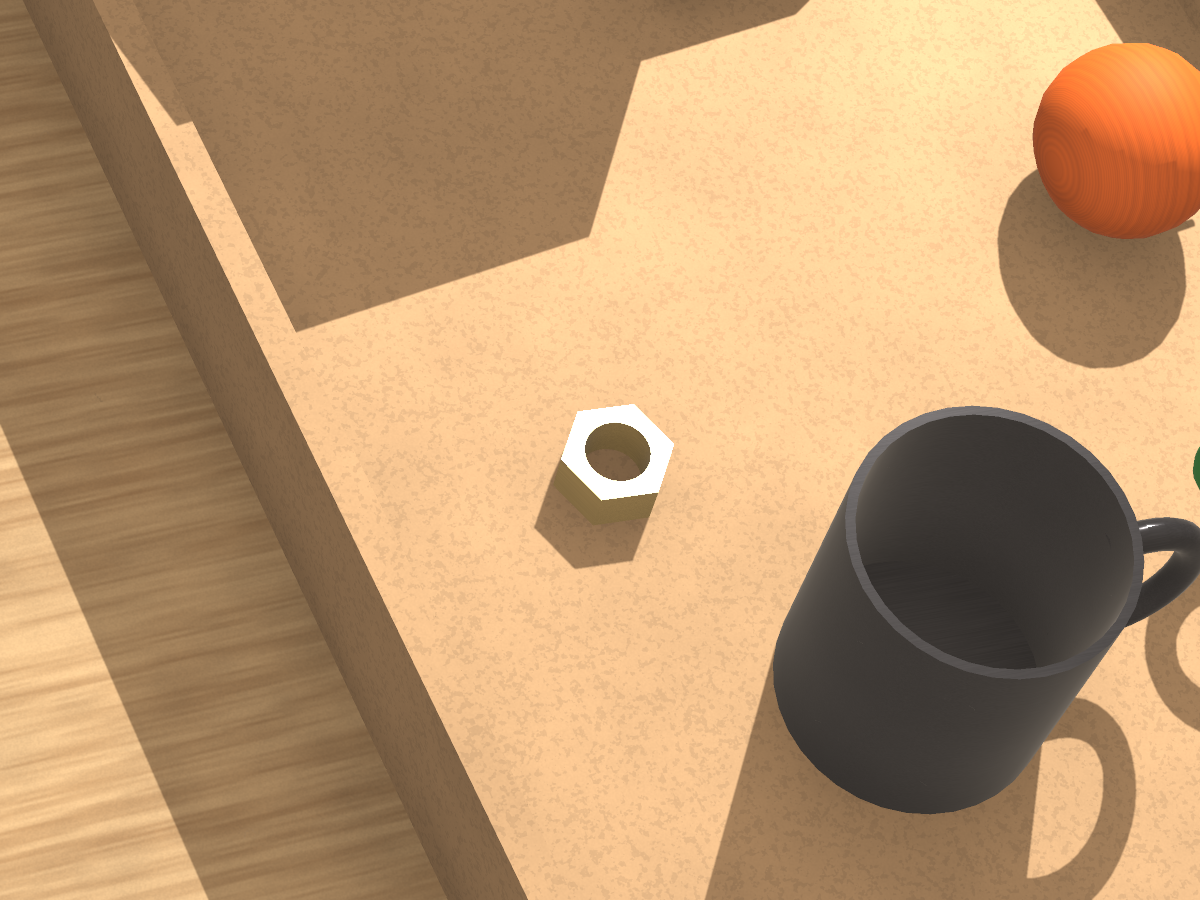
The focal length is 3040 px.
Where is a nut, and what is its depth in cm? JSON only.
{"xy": [625, 439], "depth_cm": 96.3}
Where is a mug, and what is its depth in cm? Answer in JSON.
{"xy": [976, 585], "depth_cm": 96.2}
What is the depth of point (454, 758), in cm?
83.5
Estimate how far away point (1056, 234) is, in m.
1.040
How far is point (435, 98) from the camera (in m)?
1.026
